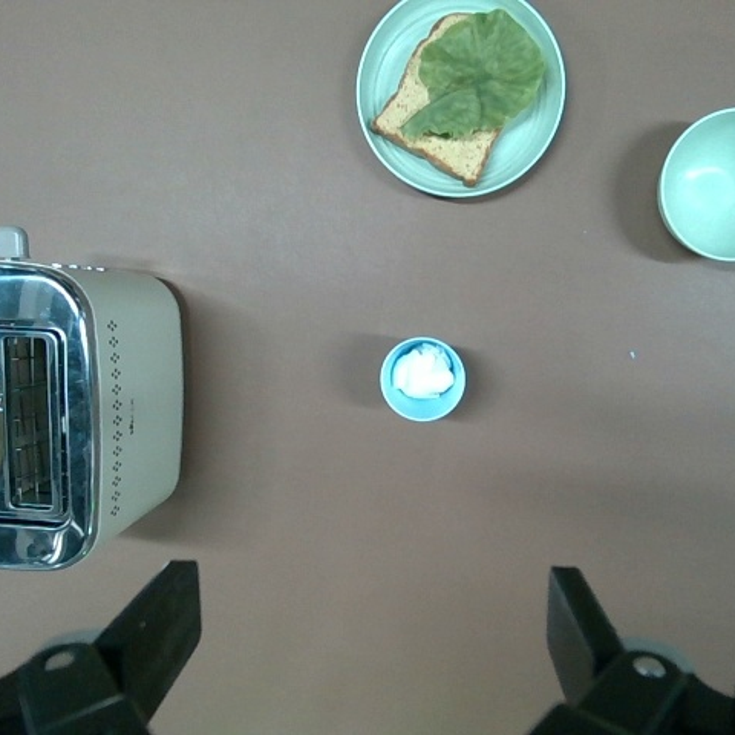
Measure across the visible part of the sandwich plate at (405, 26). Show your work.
Real size: about 19.9 cm
Edges: (357, 98), (564, 98)
Size in the image = 564 - 357 = 207 px
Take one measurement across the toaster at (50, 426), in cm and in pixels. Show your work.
Real size: about 25.3 cm
Edges: (50, 264), (50, 568)
Size in the image = 568 - 264 = 304 px
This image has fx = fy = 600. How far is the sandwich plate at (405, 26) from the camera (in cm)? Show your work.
Distance = focal length * real size / size in the image = 600 * 19.9 / 207 = 57.7 cm
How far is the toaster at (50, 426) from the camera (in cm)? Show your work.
Distance = focal length * real size / size in the image = 600 * 25.3 / 304 = 49.9 cm
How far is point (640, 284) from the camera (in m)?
0.60
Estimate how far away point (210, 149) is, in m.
0.60
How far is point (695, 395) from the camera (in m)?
0.61
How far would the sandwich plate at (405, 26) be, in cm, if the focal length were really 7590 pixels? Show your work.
Distance = focal length * real size / size in the image = 7590 * 19.9 / 207 = 729.7 cm
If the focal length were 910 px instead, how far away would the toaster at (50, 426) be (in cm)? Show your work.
Distance = focal length * real size / size in the image = 910 * 25.3 / 304 = 75.7 cm
